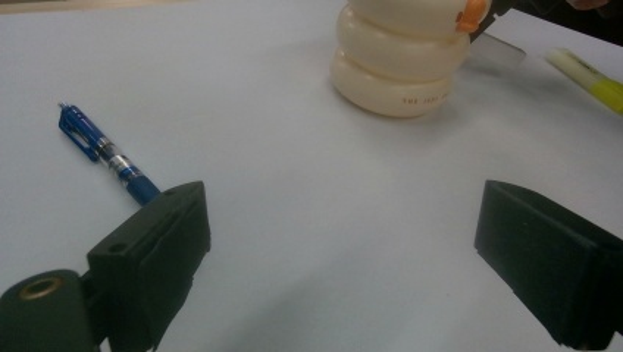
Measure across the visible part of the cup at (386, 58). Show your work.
True size ≈ 9.6 cm
Edge pixels: (332, 58), (463, 58)
Apparent size = 463 − 332 = 131 px
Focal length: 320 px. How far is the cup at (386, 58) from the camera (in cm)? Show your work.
Depth = focal length × true size ÷ apparent size = 320 × 9.6 ÷ 131 = 23.5 cm
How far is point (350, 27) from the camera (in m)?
0.224
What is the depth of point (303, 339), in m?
0.133
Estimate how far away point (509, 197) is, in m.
0.081
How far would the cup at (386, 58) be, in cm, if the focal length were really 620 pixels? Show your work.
Depth = focal length × true size ÷ apparent size = 620 × 9.6 ÷ 131 = 45.4 cm
